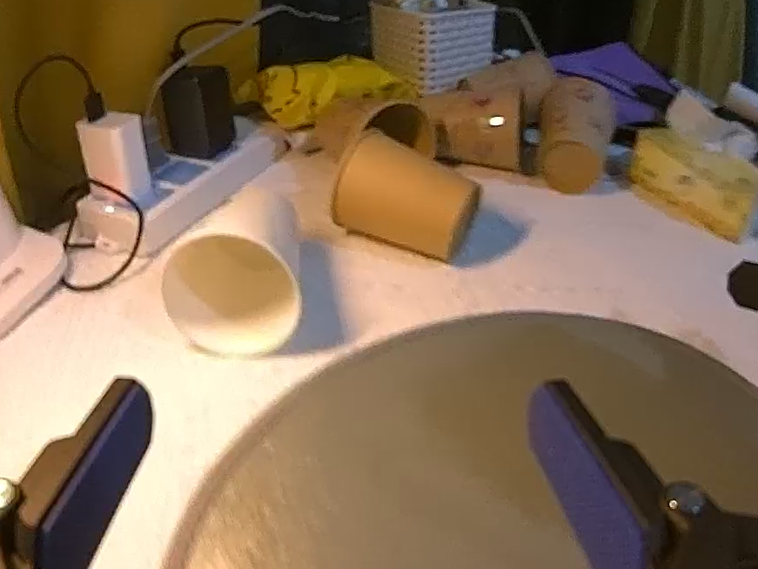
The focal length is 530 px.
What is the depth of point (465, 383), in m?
0.244
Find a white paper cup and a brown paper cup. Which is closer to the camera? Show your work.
White paper cup: at (231, 285), depth ≈ 27.1 cm
Brown paper cup: at (394, 195), depth ≈ 31.4 cm
Compare the depths: 27.1 < 31.4
Answer: white paper cup
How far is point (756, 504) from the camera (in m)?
0.164
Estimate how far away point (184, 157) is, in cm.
40.3
